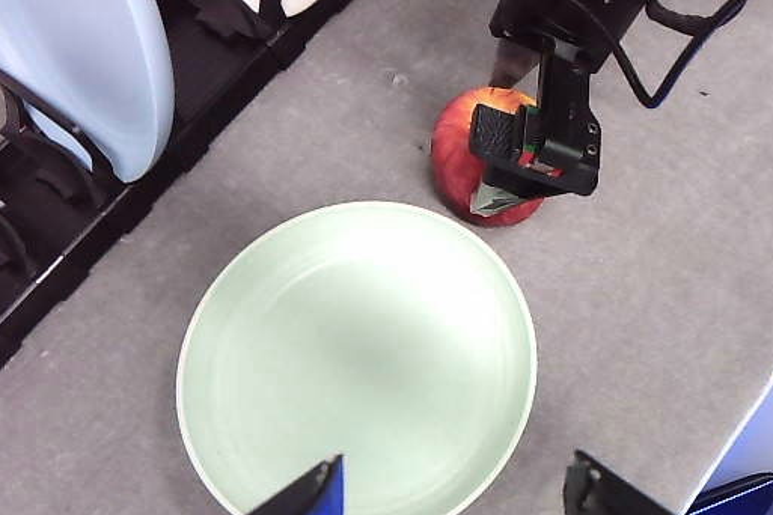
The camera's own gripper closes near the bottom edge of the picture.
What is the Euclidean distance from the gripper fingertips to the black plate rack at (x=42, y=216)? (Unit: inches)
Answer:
Around 17.1in, I'd say.
